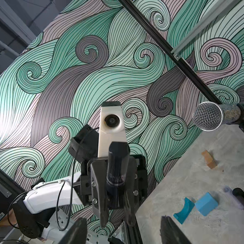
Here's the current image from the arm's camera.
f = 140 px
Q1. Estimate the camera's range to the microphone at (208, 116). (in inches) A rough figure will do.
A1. about 10 inches

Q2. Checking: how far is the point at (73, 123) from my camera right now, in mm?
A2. about 690 millimeters

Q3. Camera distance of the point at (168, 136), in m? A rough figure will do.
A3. about 0.76 meters

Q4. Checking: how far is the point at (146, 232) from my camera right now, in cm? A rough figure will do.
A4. about 52 centimeters

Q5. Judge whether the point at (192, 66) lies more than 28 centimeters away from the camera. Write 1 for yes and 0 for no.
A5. 1

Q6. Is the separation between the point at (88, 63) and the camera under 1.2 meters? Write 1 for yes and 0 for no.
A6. 1

